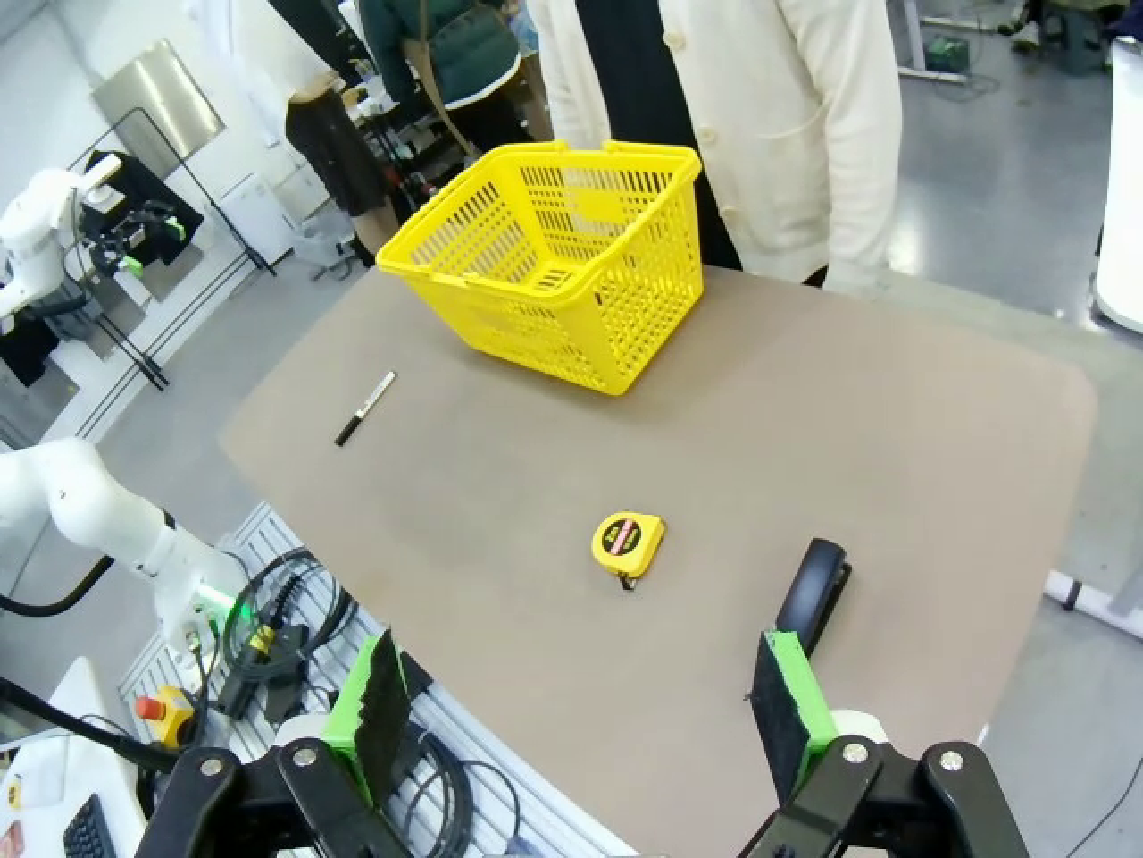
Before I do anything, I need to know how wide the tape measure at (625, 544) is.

About 5.8 centimeters.

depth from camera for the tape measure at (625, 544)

About 58.2 centimeters.

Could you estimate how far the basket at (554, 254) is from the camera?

About 89.2 centimeters.

